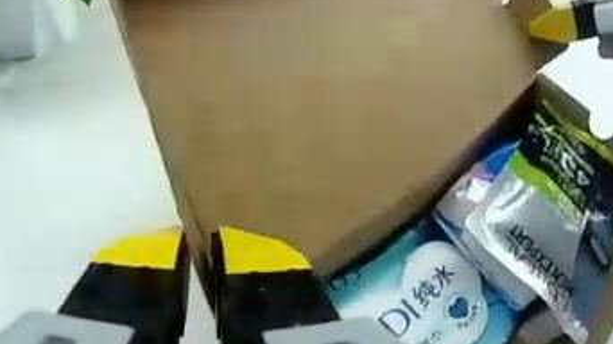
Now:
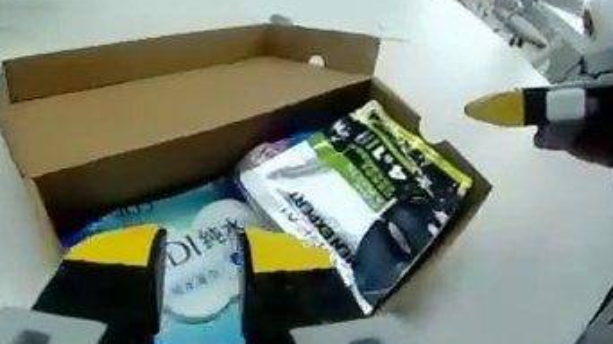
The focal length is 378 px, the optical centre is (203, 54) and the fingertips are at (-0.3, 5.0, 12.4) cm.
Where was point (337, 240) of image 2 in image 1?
[556, 270]
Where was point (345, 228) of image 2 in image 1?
[560, 255]
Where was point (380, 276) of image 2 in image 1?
[589, 297]
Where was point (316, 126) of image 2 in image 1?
[505, 143]
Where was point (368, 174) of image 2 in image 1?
[564, 188]
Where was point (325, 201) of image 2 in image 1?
[539, 229]
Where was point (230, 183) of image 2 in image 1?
[431, 224]
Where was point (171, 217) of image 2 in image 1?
[377, 279]
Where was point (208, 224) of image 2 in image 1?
[419, 278]
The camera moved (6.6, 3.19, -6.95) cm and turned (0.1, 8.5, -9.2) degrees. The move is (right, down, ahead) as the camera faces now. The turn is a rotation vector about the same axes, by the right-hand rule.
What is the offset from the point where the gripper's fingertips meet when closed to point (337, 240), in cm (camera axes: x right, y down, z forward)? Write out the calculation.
In image 1: (556, 270)
Lens distortion: too large to triangulate
Estimated depth ≈ 19.6 cm
Right of the camera ≈ 8.0 cm
Down from the camera ≈ 11.1 cm
Offset = (right, down, depth) - fingertips = (8.0, 11.1, 19.6) - (-0.3, 5.0, 12.4) = (8.3, 6.1, 7.2) cm
Would closing now pinch that exact spot? no
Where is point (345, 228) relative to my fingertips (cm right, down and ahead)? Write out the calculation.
In image 1: (560, 255)
Lens distortion: too large to triangulate
Estimated depth ≈ 20.1 cm
Right of the camera ≈ 8.6 cm
Down from the camera ≈ 10.6 cm
Offset = (right, down, depth) - fingertips = (8.6, 10.6, 20.1) - (-0.3, 5.0, 12.4) = (8.9, 5.6, 7.7) cm
Would closing now pinch that exact spot? no
